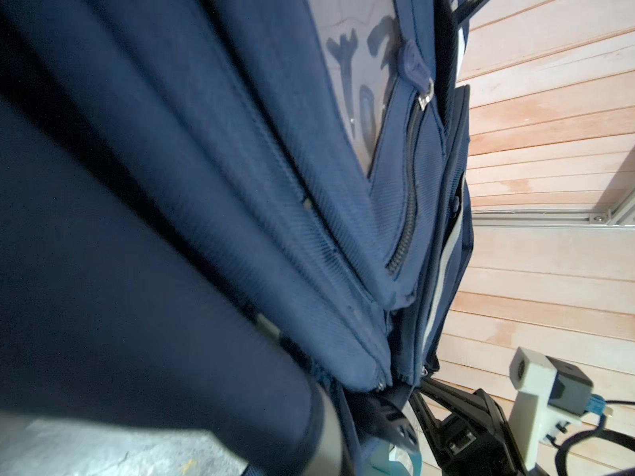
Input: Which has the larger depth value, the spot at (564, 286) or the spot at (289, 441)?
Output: The spot at (564, 286).
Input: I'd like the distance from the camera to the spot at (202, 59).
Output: Roughly 1.9 inches.
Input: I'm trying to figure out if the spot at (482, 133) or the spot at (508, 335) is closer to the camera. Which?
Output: The spot at (482, 133).
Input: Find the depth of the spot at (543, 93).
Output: Roughly 17.2 inches.
